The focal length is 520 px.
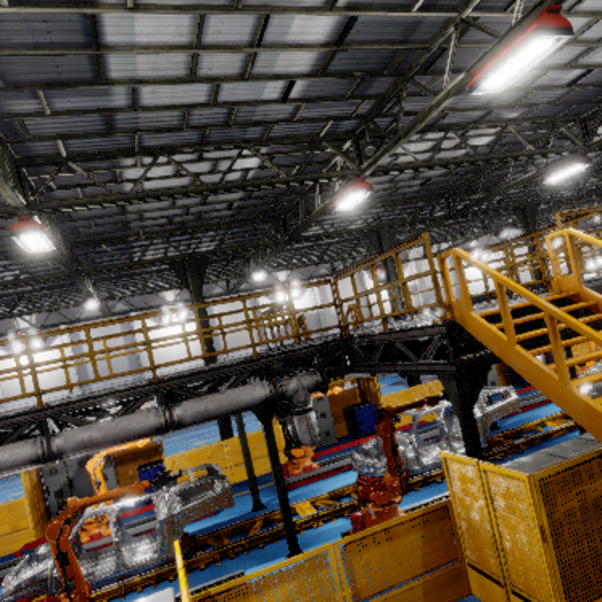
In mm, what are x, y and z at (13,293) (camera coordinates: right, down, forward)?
(-12938, -277, 24428)

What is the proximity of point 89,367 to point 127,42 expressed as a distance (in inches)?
1073

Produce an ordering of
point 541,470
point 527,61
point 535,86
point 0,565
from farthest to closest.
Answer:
1. point 0,565
2. point 535,86
3. point 527,61
4. point 541,470

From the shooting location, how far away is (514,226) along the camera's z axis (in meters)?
29.3

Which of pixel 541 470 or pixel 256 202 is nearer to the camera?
pixel 541 470

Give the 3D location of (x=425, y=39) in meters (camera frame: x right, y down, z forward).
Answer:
(2.29, -4.71, 9.33)

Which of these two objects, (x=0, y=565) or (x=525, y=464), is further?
(x=0, y=565)

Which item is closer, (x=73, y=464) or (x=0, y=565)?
(x=0, y=565)

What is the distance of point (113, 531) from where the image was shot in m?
10.6

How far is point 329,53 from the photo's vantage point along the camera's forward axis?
9209 millimetres

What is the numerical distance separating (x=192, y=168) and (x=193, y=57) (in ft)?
17.0

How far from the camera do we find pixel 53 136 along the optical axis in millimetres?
10244

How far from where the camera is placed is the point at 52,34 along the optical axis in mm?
7394

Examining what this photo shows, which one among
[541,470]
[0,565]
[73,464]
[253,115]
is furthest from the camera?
[73,464]

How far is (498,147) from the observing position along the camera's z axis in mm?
17147

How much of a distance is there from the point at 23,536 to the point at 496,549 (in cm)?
1458

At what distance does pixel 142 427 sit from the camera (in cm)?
939

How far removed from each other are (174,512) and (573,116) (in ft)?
50.7

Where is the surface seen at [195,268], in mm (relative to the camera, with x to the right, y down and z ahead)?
(-3737, -1161, 19013)

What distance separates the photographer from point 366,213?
23.4 m

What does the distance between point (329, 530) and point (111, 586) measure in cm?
464

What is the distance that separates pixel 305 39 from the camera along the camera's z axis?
8.63 meters

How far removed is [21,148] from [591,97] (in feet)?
46.9
